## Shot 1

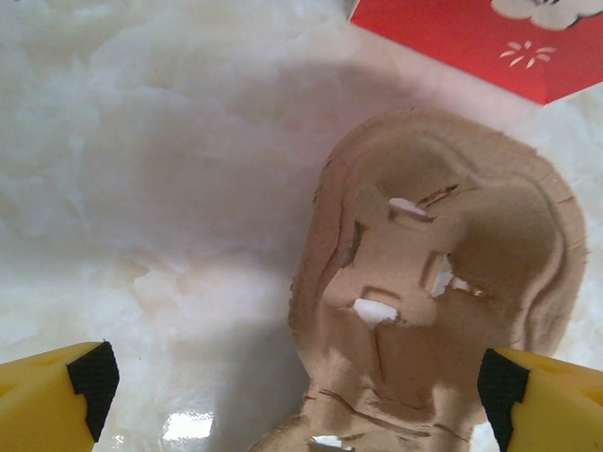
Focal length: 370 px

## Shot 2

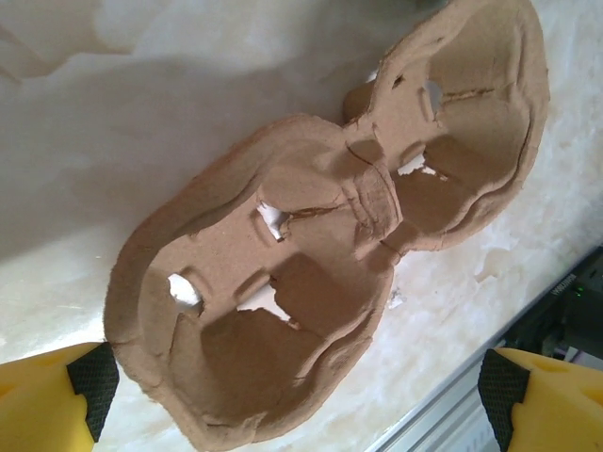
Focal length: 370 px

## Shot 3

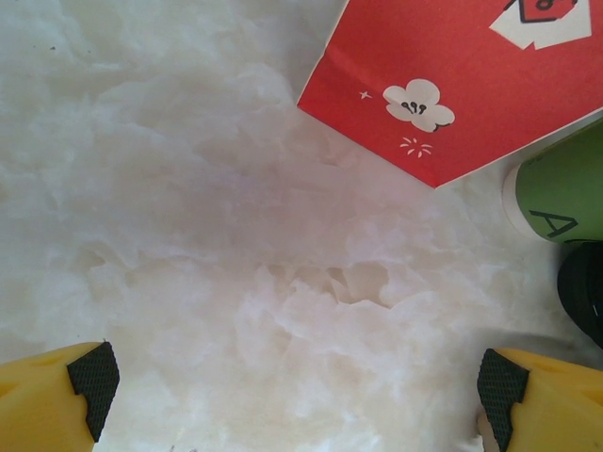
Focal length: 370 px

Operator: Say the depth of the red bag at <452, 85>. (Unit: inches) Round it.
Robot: Approximately 6 inches
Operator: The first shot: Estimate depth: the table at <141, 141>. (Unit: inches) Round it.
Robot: Approximately 6 inches
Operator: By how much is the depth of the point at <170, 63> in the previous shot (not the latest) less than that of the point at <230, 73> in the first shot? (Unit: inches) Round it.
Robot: 1 inch
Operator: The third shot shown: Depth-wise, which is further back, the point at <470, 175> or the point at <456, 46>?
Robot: The point at <470, 175>
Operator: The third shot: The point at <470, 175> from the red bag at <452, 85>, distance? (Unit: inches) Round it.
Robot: Approximately 5 inches
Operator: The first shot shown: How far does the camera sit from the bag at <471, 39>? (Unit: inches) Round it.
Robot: Approximately 6 inches
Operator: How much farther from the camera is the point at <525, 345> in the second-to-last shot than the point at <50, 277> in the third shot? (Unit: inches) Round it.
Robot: 7 inches
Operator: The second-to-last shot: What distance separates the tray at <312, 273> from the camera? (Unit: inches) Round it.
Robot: Approximately 7 inches
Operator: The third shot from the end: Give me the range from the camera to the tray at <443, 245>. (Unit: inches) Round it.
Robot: Approximately 7 inches
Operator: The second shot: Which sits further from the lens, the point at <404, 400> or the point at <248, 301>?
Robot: The point at <404, 400>
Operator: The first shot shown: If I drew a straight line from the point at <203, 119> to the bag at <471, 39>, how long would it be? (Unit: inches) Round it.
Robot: Approximately 5 inches
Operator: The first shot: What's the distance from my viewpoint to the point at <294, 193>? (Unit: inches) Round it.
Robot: Approximately 7 inches
